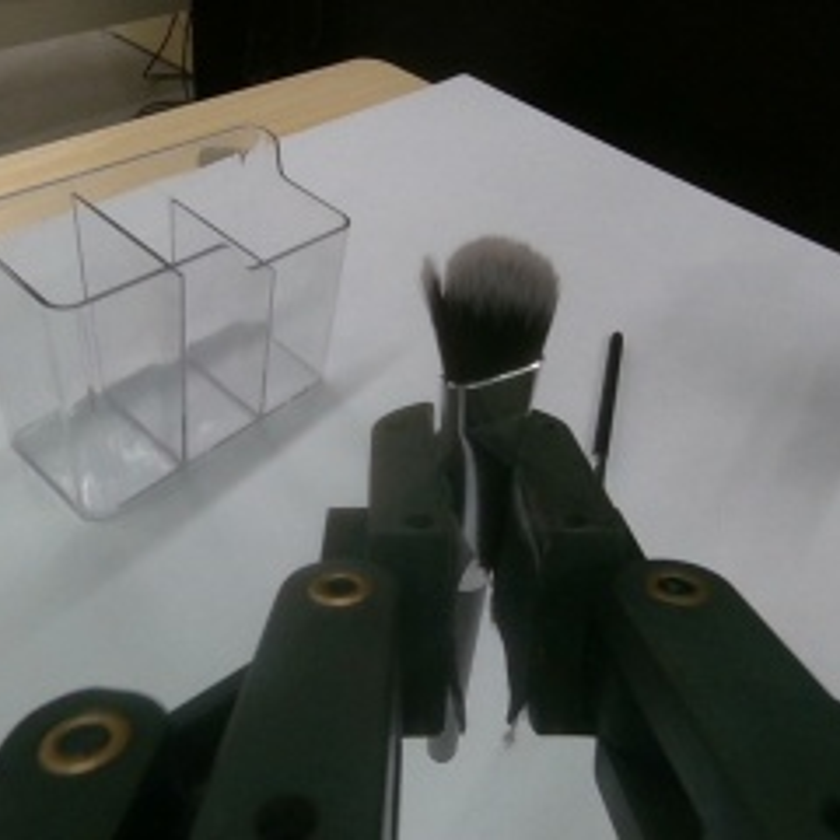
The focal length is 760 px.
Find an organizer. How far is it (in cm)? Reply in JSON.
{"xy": [152, 267], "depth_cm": 24.7}
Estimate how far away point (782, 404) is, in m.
0.408
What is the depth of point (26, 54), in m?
1.737
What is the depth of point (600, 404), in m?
0.381
